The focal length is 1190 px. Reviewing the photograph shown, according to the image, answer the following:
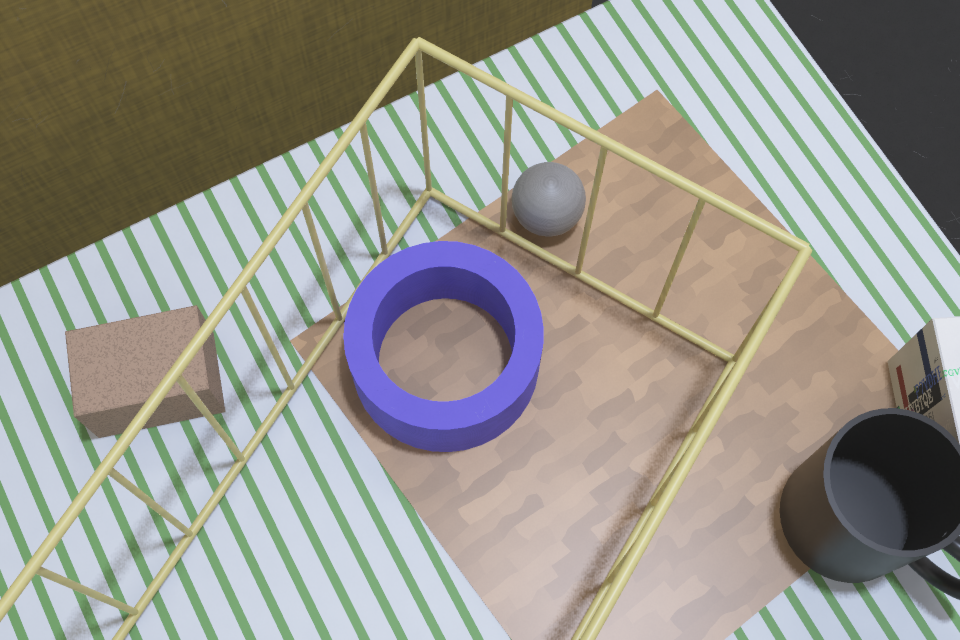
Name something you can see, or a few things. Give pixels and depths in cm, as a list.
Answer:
- box [135,369]: 62.7 cm

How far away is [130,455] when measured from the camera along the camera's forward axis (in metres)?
0.66

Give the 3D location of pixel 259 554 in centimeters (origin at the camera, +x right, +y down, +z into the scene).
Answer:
(-11.8, 12.6, 64.0)

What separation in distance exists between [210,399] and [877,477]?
1.194 feet

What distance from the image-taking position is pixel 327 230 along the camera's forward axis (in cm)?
70.6

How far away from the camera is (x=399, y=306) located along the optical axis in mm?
673

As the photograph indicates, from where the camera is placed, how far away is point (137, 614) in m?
0.62

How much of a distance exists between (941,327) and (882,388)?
73 mm

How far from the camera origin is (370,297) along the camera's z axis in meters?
0.64

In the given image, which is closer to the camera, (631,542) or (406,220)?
(631,542)

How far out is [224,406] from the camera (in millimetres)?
666

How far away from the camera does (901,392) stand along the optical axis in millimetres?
659

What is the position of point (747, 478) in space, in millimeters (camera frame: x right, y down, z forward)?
(147, 87, 654)

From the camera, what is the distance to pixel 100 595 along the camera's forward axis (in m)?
0.56

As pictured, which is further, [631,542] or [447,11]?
[447,11]

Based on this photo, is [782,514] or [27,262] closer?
[782,514]

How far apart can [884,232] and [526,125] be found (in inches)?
8.77

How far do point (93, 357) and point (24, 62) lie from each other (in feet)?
0.80
